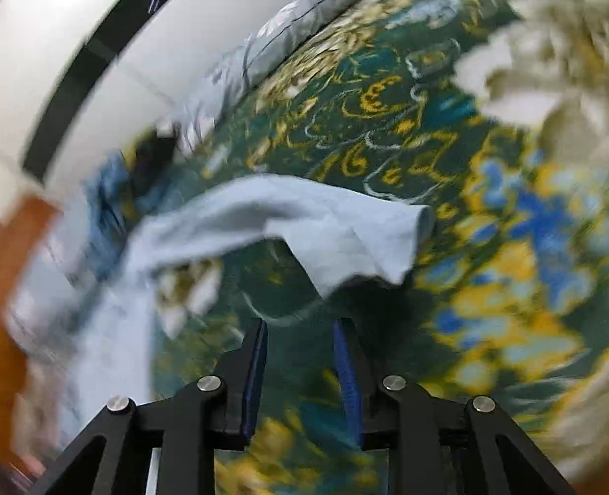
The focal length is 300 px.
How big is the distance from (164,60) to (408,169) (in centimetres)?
186.1

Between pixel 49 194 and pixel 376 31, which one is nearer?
pixel 376 31

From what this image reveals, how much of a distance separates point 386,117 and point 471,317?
149mm

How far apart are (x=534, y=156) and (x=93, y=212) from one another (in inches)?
28.17

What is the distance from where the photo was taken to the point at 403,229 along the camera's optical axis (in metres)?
0.13

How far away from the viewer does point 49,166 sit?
1.49 metres

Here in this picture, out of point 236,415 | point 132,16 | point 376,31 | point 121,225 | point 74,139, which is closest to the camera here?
point 236,415

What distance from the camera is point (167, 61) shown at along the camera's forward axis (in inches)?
55.55

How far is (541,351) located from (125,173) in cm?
67.0

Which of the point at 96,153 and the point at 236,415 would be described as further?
the point at 96,153

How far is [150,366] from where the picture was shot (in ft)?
0.84

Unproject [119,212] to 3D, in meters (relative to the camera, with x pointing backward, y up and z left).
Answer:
(-0.538, 0.073, 0.383)

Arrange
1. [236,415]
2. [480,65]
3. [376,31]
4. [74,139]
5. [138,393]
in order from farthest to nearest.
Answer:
[74,139]
[376,31]
[138,393]
[480,65]
[236,415]

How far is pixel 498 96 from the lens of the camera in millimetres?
132

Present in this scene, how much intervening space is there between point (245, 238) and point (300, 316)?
0.10m

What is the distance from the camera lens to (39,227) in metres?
1.25

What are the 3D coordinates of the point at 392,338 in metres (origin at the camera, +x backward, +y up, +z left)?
(-0.121, -0.039, -0.038)

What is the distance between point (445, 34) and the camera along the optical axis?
0.632ft

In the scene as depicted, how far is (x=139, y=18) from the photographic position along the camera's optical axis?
1.18 m

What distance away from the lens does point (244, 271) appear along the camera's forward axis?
0.22 m

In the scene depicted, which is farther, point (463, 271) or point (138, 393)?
point (138, 393)

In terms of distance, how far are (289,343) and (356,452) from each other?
0.07 metres

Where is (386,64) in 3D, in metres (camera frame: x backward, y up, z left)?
(-0.231, 0.166, -0.076)
